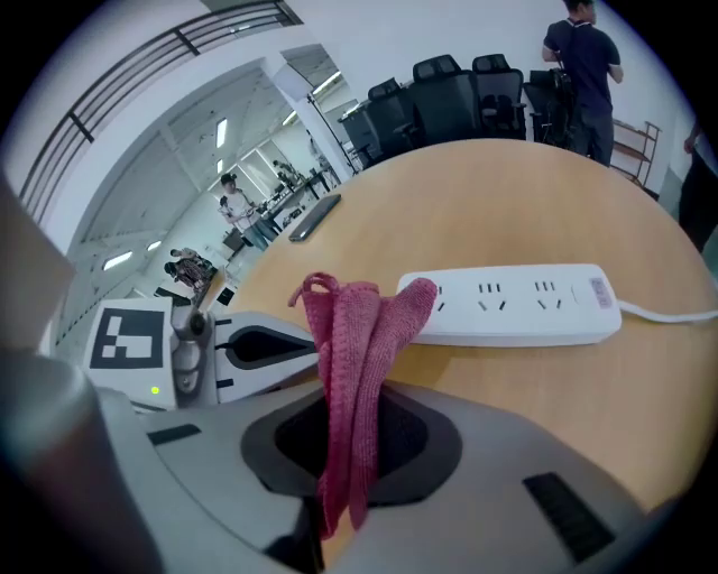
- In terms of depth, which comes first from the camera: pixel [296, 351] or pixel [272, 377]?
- pixel [272, 377]
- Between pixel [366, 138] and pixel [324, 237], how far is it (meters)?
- 2.254m
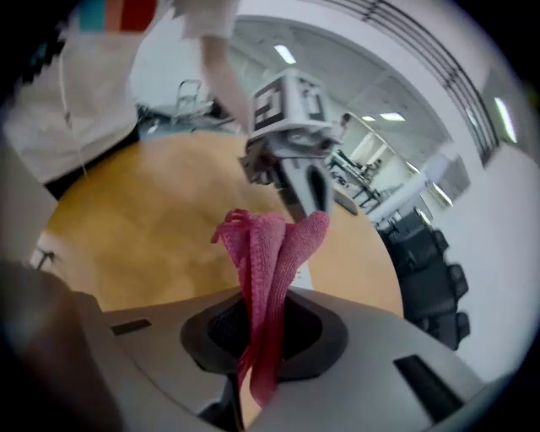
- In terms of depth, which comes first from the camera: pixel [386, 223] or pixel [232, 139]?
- pixel [232, 139]
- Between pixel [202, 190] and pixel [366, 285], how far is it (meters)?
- 0.429m
